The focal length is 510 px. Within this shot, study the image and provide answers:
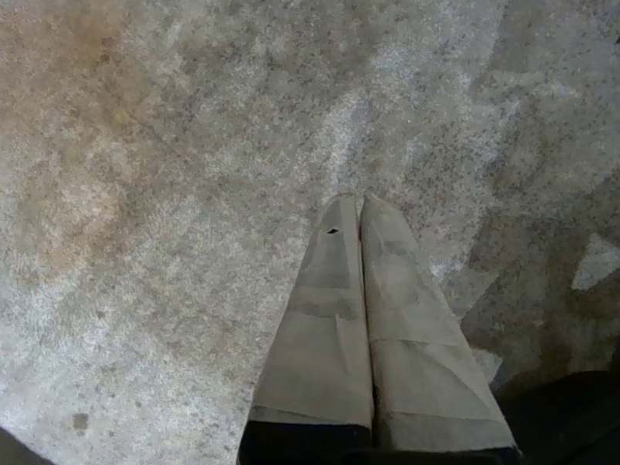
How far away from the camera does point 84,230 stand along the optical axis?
514mm

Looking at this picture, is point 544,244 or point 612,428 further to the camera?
point 544,244

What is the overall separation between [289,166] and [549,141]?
245 mm

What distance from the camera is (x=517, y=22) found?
0.442 metres

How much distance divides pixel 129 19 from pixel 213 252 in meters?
0.232

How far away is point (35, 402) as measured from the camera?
568 millimetres

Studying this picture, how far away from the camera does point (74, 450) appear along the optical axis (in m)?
0.581

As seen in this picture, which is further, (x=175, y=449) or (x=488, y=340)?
(x=175, y=449)

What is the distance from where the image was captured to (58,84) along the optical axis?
1.573 ft

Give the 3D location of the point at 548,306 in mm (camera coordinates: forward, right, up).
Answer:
(504, 240, -74)

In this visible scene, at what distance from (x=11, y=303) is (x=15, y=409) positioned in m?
0.131

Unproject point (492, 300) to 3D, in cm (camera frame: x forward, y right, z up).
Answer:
(50.6, 18.4, -6.8)

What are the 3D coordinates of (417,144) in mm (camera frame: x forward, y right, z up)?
(473, 101, 83)

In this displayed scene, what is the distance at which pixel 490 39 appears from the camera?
0.448m

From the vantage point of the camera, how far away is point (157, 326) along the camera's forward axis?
53.5 cm

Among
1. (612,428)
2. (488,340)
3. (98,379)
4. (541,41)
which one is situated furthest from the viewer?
(98,379)

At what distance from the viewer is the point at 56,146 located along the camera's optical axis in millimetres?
494

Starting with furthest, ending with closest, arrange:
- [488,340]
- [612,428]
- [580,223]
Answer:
[488,340] → [580,223] → [612,428]

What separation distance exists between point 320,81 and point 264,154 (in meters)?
0.086

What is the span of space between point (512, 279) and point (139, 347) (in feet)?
1.300

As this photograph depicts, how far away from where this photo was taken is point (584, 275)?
1.623ft

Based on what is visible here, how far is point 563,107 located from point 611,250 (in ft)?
0.487
